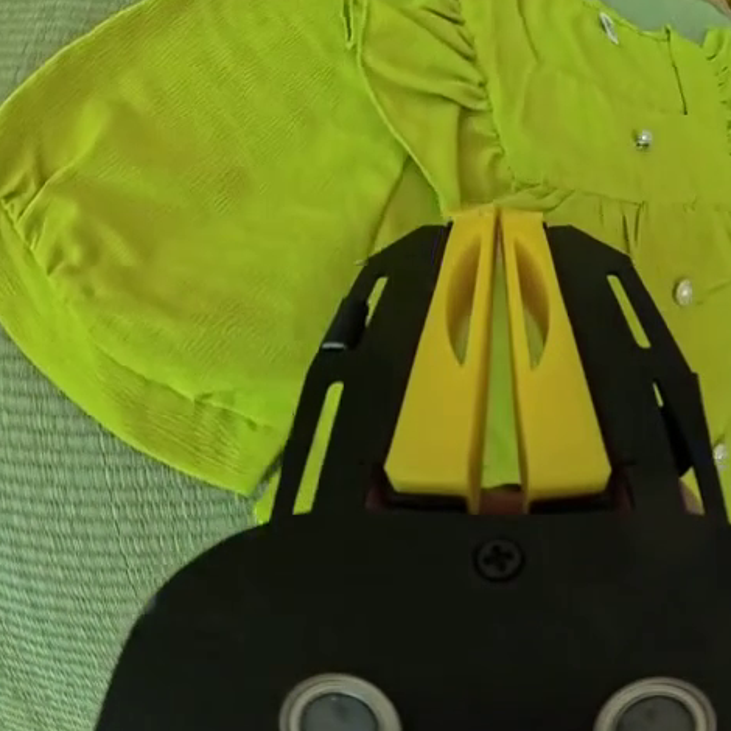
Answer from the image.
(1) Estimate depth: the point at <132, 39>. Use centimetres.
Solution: 19.6 centimetres
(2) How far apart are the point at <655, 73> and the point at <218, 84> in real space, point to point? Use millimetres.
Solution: 445 millimetres
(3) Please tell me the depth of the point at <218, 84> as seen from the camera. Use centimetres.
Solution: 21.5 centimetres
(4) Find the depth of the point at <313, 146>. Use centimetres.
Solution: 23.0 centimetres
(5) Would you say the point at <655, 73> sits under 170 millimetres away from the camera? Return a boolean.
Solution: false
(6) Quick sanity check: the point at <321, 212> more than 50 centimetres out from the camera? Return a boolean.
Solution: false
